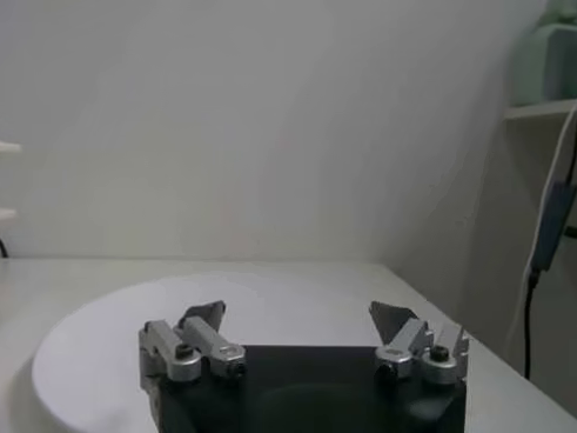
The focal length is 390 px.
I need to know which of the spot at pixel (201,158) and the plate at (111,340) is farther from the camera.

the spot at pixel (201,158)

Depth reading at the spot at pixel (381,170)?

27.2 in

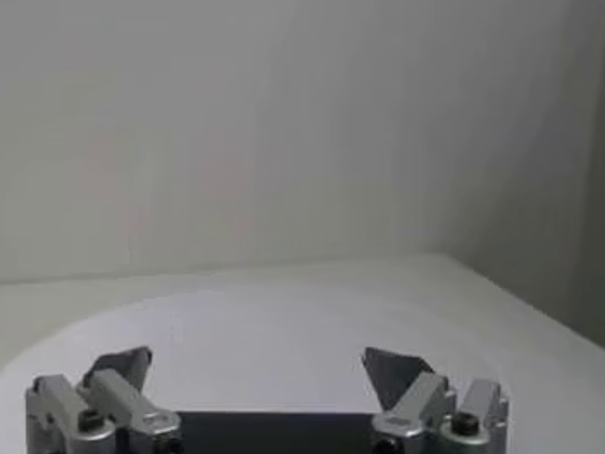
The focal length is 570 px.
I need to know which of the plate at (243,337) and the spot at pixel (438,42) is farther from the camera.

the spot at pixel (438,42)

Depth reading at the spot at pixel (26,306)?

21.7 in

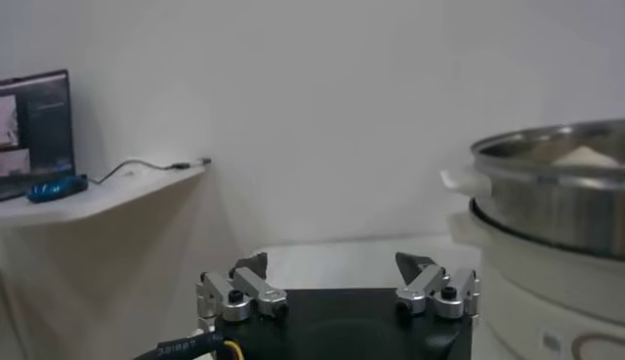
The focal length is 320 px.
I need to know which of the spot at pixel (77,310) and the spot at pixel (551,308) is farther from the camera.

the spot at pixel (77,310)

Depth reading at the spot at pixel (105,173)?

30.8 in

